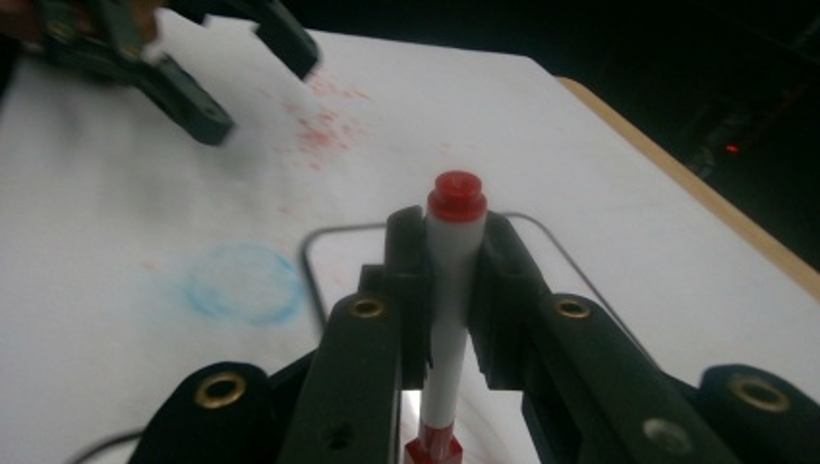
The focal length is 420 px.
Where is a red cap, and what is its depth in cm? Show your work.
Pixel: (457, 202)
Endpoints: (430, 196), (484, 196)
Size in pixels = 484 - 430 = 54 px
True size: about 1.1 cm
Depth = focal length * true size / size in pixels = 420 * 1.1 / 54 = 8.6 cm
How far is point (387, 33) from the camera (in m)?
1.233
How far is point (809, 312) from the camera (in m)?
0.300
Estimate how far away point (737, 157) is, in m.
1.637
